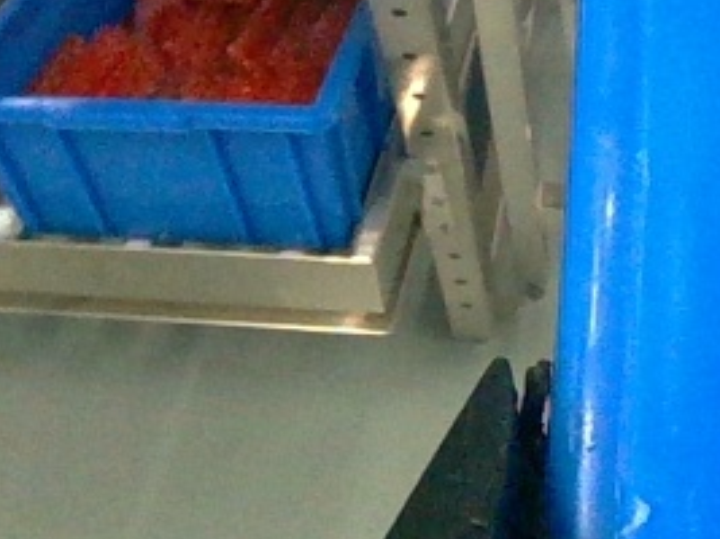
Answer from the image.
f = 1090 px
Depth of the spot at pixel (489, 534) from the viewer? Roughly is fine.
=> 0.08 m
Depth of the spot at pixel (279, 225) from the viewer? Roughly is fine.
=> 0.97 m
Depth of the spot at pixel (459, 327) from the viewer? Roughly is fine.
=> 1.20 m
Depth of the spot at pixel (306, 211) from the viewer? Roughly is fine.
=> 0.95 m
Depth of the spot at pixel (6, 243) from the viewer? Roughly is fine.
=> 1.03 m
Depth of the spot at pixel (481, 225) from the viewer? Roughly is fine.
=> 1.11 m
